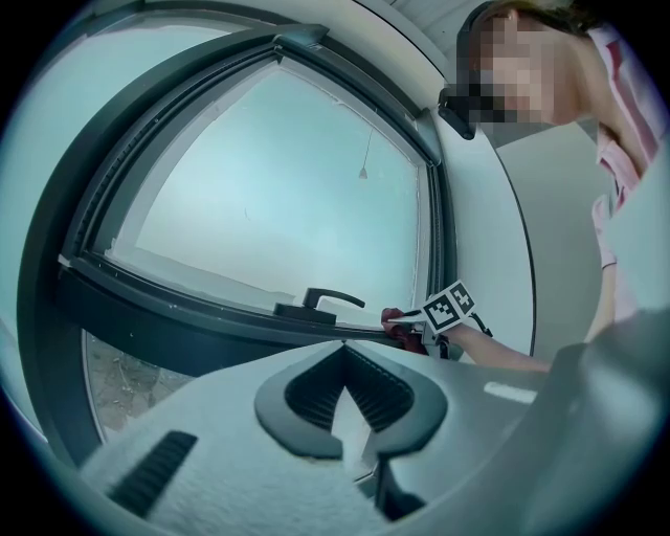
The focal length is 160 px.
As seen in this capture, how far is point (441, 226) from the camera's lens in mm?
522

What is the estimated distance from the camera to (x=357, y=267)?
1.271 feet

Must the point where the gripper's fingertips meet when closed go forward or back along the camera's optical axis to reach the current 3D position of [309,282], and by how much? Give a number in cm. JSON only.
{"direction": "forward", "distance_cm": 20.5}

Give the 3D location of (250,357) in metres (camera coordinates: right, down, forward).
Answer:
(-0.122, 0.126, 0.186)

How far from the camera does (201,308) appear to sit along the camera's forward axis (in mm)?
162

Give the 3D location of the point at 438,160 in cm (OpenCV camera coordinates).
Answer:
(45.6, -48.9, 57.9)

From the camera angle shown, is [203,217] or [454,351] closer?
[203,217]

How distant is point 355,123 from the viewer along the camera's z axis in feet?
1.48

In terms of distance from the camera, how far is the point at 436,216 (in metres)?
0.54

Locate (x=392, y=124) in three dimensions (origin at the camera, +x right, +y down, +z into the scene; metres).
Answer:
(0.201, -0.543, 0.464)

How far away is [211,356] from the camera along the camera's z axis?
15.8cm

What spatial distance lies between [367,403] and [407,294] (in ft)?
1.53

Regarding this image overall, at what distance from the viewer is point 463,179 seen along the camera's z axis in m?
0.54

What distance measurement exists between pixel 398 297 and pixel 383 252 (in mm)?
150

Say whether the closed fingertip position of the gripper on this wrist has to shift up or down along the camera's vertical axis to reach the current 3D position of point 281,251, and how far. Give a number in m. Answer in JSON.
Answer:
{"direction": "up", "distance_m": 0.082}

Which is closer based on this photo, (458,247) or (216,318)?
(216,318)

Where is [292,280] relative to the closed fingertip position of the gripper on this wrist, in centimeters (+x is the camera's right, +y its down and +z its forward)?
(-9.7, -2.8, 18.7)

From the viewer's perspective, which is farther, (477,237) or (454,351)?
(477,237)

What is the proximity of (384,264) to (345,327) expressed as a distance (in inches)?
8.77

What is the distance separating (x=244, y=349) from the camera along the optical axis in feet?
0.60

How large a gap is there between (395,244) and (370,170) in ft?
0.83

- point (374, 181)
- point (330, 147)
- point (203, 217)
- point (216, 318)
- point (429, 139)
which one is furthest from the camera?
point (429, 139)

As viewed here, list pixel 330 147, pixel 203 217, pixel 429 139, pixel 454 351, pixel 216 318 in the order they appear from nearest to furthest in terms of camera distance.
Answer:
pixel 216 318 → pixel 203 217 → pixel 454 351 → pixel 330 147 → pixel 429 139

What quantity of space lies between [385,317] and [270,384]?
366 millimetres

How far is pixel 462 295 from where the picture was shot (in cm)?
24.5

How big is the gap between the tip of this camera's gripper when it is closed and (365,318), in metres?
0.29

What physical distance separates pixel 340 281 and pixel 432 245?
0.39m
